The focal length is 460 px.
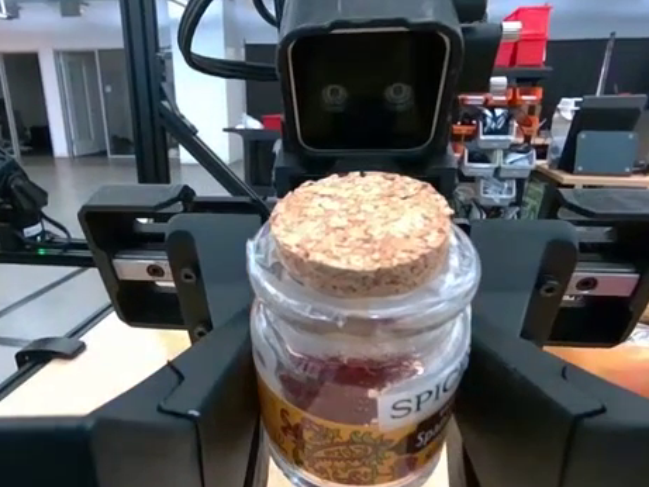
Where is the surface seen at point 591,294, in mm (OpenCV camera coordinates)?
(86, 17, 150)

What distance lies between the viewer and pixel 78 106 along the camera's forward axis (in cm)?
474.3

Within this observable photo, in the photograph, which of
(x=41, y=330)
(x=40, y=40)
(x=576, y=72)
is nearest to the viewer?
(x=41, y=330)

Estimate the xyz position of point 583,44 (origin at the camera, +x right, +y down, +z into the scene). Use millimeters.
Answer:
(2055, -1584, 3698)

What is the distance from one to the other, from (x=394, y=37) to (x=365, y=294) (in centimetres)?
8.3

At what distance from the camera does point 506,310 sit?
12.3 cm

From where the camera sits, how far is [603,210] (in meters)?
0.134

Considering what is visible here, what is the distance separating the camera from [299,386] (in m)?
0.077

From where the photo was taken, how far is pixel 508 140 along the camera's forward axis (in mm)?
2007

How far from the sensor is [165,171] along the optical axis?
24.42 inches

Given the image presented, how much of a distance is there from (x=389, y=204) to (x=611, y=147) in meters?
2.252

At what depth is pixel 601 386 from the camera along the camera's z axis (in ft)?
0.224

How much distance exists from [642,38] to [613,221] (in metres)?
4.587

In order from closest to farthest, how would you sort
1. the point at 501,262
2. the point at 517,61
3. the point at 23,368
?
the point at 501,262 < the point at 23,368 < the point at 517,61

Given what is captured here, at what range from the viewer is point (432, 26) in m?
0.118

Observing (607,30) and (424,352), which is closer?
(424,352)

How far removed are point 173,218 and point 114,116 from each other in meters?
5.403

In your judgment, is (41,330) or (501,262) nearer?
(501,262)

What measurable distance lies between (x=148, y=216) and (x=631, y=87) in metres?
4.492

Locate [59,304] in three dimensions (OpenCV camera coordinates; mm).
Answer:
(-1475, 341, 2462)

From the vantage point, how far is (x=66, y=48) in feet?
14.924

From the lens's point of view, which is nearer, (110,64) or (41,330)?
(41,330)

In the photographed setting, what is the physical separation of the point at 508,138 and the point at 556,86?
86.21 inches
